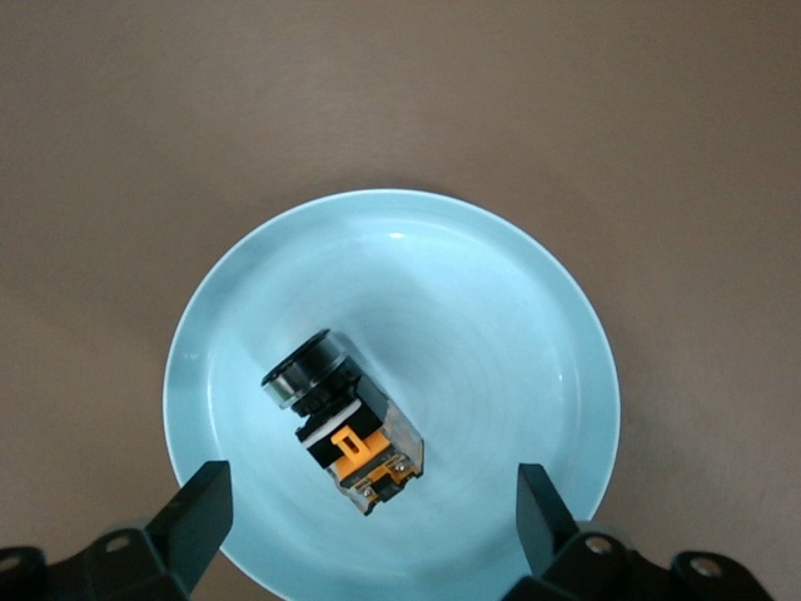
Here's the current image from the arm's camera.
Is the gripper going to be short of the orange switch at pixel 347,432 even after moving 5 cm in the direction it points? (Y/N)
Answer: N
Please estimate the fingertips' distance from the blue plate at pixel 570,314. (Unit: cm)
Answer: 10.1
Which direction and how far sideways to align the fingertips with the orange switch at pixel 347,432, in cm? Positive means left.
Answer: 1.1
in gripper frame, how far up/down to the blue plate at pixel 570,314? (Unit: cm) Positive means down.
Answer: -5.6
